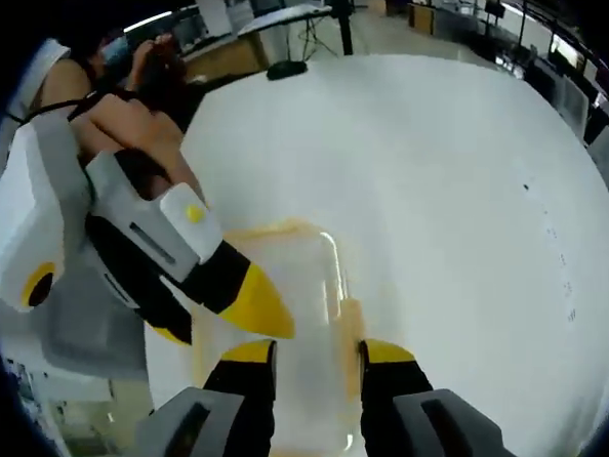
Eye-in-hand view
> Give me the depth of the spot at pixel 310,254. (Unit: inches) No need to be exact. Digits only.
9
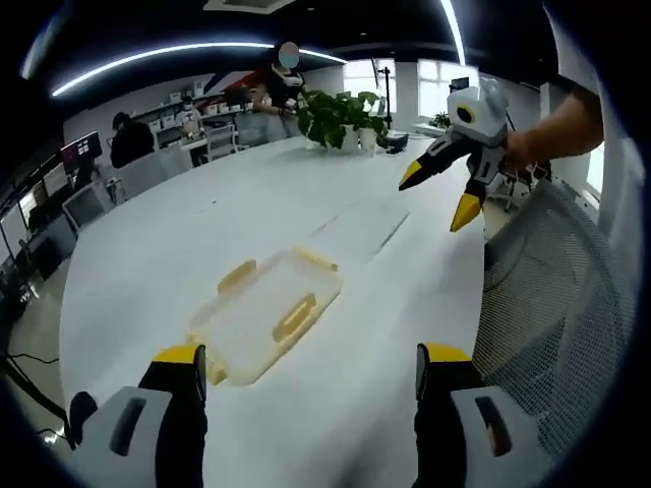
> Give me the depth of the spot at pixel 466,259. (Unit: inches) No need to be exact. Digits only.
11
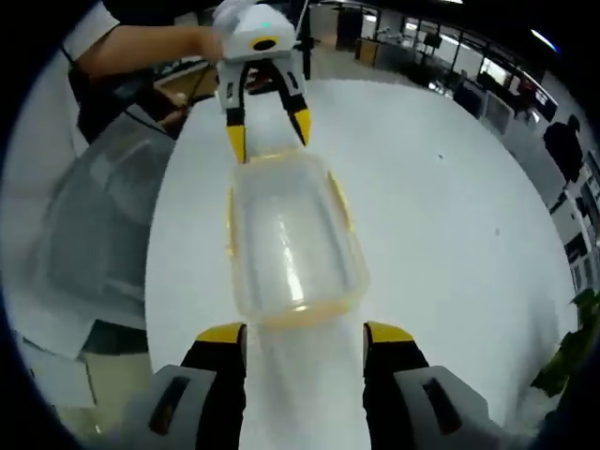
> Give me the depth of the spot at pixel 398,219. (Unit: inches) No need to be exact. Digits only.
10
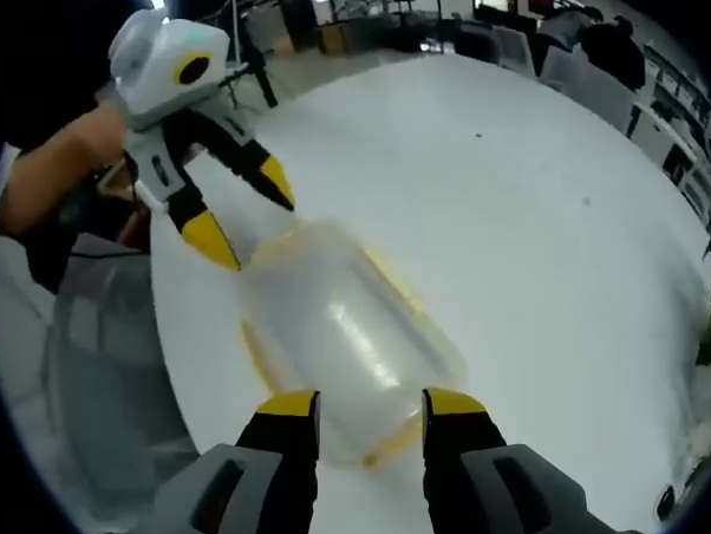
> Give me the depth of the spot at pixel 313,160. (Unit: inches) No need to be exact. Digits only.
15
